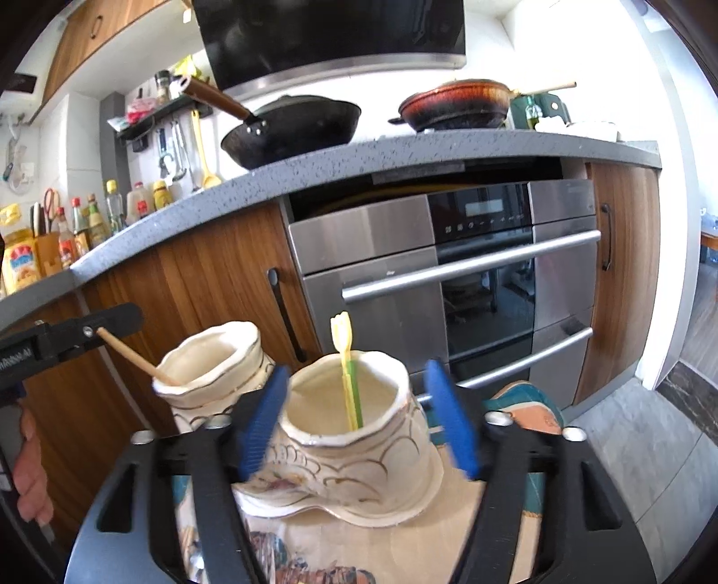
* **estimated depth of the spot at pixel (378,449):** 12.4 centimetres.
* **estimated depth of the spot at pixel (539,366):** 49.3 centimetres.
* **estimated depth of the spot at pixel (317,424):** 17.3 centimetres.
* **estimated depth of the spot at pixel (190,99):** 63.7 centimetres.
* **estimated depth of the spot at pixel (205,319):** 39.2 centimetres.
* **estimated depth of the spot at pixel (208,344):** 18.7 centimetres.
